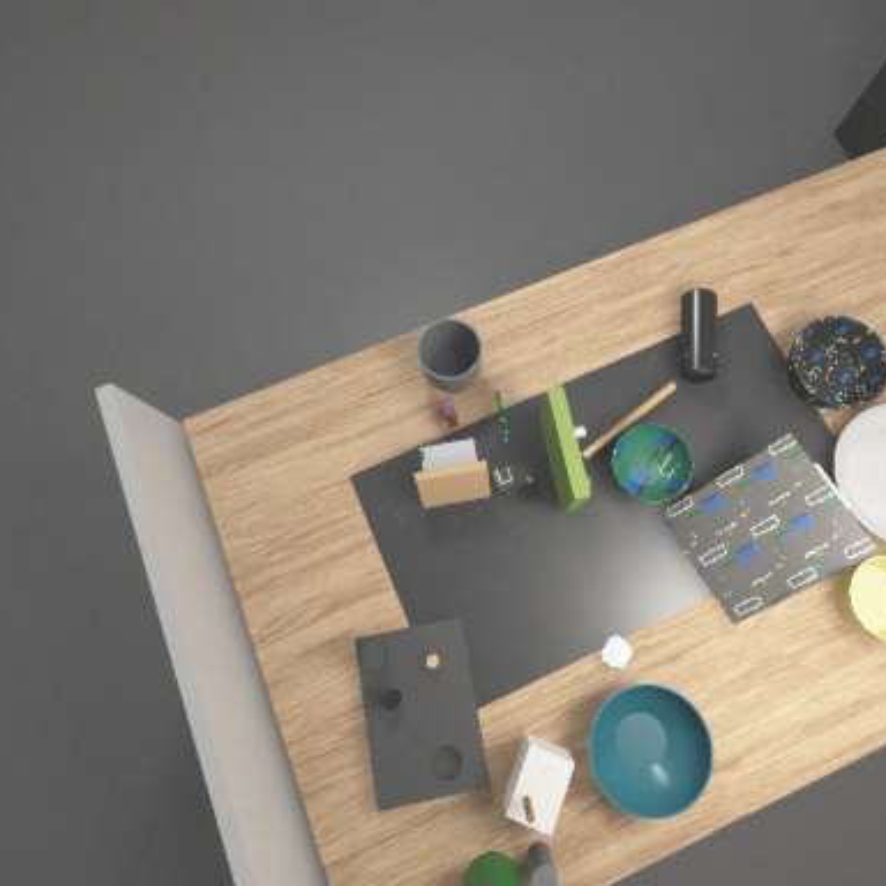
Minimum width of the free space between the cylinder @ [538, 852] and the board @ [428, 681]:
3.4 in
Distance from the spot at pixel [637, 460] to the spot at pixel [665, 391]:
4.4 in
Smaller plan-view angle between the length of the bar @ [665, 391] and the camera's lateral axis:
37 deg
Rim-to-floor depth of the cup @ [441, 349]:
3.0 in
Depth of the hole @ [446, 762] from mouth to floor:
0.5 in
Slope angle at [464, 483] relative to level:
69 deg
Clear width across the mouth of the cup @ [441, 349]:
3.3 in
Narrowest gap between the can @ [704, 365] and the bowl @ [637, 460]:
3.6 in
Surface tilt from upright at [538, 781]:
90 deg
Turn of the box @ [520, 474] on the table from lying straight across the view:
19 deg
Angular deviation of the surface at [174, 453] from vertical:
0 deg
